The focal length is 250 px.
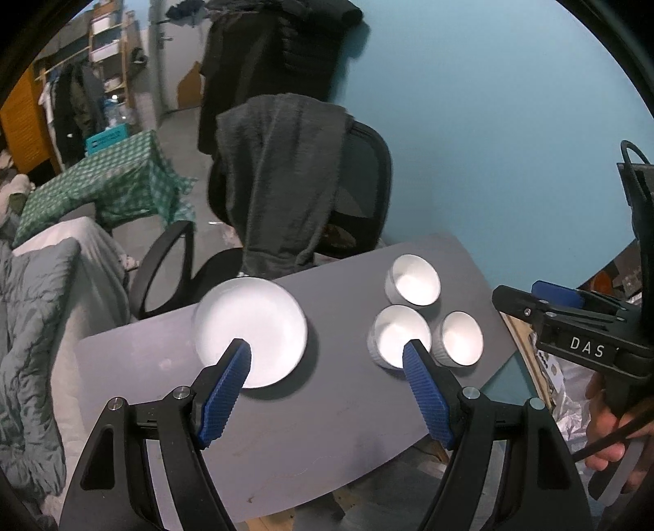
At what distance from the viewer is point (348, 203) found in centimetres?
54.5

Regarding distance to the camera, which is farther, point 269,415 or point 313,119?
point 313,119

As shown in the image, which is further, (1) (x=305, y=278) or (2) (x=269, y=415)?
(1) (x=305, y=278)

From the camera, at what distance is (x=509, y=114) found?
1.113 feet

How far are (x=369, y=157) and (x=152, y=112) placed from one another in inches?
82.79

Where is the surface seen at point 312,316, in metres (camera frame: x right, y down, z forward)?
(-0.024, 0.067, 0.409)

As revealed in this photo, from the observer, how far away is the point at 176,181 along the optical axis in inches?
49.44

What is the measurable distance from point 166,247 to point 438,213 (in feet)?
2.300

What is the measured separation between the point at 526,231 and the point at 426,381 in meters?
0.542

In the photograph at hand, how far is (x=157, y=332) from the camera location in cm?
33.2

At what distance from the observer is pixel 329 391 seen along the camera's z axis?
13.93 inches

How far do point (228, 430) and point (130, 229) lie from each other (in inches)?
53.53

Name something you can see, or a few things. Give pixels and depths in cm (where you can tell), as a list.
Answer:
- white plate (251, 326): 36.3 cm
- small grey table (327, 409): 33.9 cm
- grey quilt (33, 346)
- green checked cloth (102, 183)
- black office chair (359, 183): 50.6 cm
- grey garment (282, 179): 51.0 cm

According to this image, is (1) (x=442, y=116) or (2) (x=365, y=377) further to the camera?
(1) (x=442, y=116)

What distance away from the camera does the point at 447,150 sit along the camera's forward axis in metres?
0.532

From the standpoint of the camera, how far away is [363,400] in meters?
0.356

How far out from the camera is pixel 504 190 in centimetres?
43.7

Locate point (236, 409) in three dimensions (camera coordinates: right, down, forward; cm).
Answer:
(-13.2, 19.4, 31.1)
